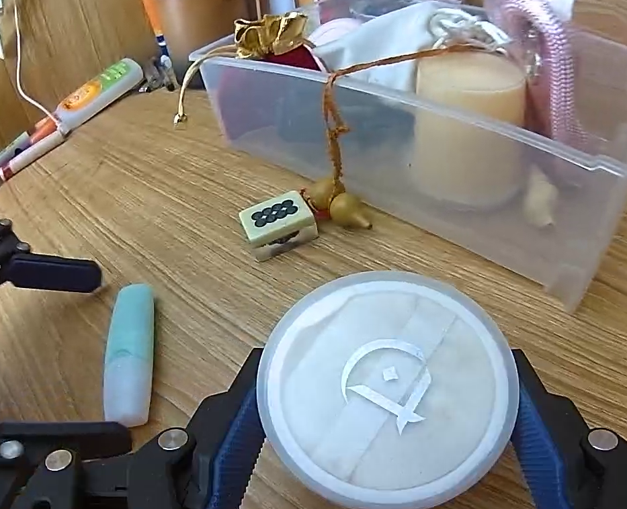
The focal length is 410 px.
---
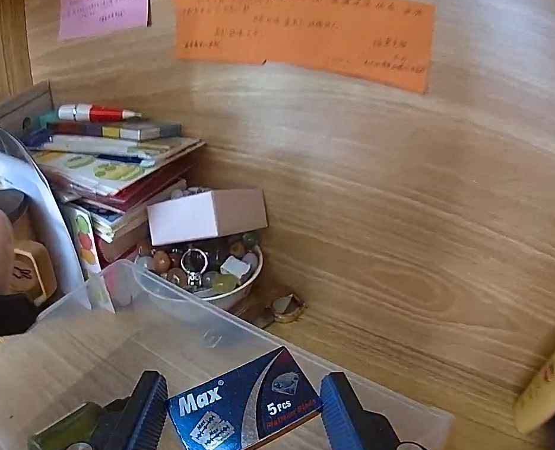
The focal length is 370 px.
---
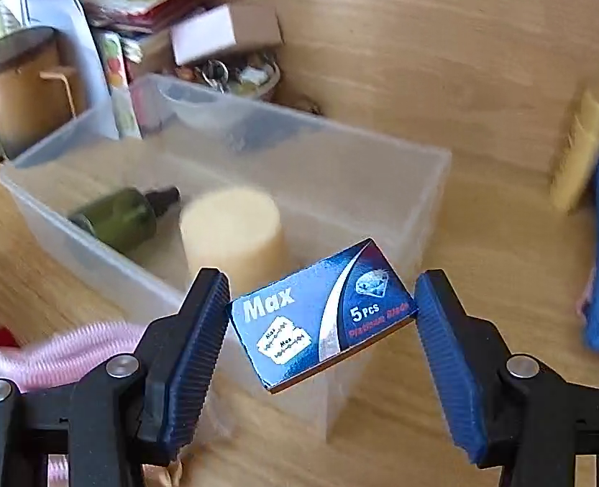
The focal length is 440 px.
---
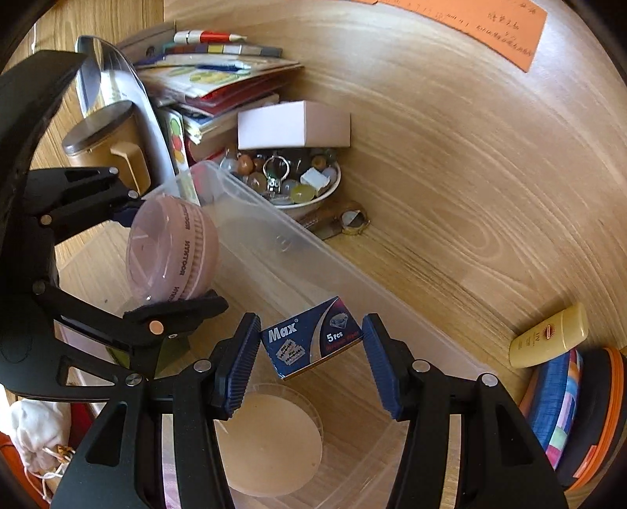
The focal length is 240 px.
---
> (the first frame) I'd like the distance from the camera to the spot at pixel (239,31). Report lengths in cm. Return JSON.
{"answer_cm": 21.7}
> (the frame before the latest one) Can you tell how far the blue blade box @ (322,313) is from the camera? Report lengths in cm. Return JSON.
{"answer_cm": 12.2}
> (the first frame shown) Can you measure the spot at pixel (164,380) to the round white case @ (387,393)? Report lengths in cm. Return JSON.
{"answer_cm": 11.6}
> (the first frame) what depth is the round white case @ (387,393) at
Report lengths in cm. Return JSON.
{"answer_cm": 9.3}
